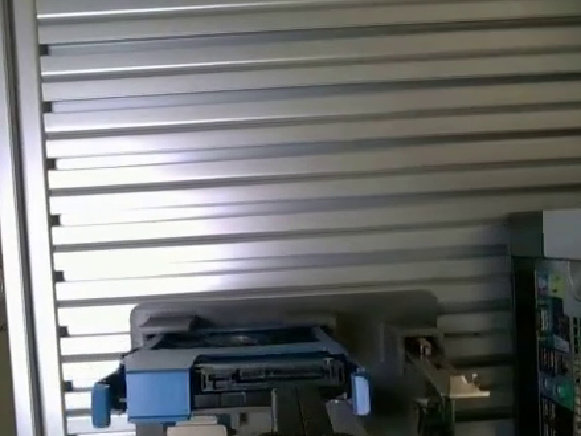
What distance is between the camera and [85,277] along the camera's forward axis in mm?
360

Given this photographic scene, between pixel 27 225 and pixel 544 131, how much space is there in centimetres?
37.6

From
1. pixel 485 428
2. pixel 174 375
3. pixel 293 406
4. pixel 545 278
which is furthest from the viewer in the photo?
pixel 485 428

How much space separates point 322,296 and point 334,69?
0.160m

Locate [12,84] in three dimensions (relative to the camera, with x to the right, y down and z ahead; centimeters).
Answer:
(-19.9, -9.6, 36.6)

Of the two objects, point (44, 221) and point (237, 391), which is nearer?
point (237, 391)

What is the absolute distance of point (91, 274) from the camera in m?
0.360

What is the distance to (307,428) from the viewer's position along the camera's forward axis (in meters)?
0.119

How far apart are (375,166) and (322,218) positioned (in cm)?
5.2

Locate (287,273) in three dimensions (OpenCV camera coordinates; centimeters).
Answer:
(-0.2, 4.0, 36.9)

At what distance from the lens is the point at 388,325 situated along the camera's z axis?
1.182ft

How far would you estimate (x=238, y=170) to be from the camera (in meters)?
0.370

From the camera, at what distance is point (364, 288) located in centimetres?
37.4

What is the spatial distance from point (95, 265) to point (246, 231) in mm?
110

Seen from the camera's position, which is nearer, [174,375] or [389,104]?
[174,375]

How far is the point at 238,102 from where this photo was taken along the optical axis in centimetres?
37.2

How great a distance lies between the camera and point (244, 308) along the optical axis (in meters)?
0.362

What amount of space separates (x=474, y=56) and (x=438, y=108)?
0.146ft

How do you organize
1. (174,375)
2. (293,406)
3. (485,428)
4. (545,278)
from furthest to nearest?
(485,428)
(545,278)
(174,375)
(293,406)

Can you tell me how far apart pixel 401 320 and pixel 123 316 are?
197mm

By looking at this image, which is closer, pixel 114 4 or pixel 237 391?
pixel 237 391

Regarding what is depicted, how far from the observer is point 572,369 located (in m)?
0.323

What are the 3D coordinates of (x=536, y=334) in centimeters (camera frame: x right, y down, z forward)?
(16.8, 8.0, 36.0)
